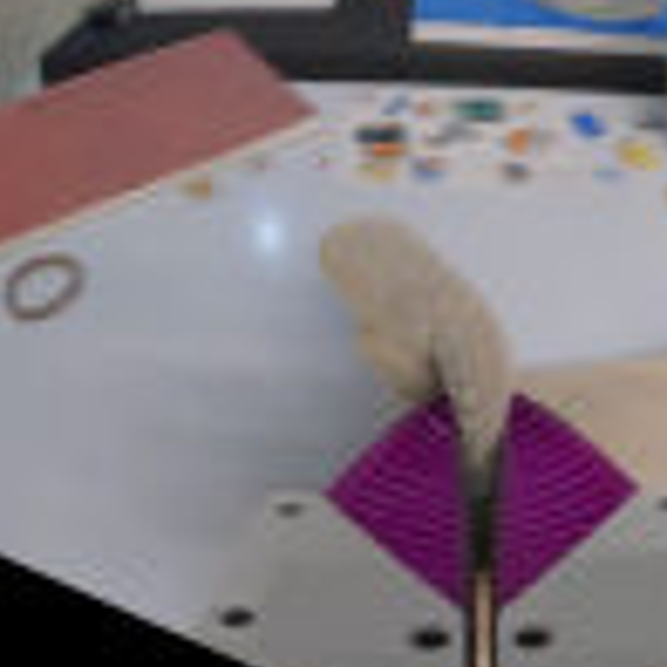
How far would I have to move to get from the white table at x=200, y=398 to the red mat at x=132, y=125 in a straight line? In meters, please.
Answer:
0.325 meters
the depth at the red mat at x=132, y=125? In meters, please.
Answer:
0.554 meters
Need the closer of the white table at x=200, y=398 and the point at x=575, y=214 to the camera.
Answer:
the white table at x=200, y=398
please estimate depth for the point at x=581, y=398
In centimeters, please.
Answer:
32.3 centimeters
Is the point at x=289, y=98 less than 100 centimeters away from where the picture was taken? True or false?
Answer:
true
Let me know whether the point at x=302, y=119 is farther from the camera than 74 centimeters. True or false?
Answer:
false
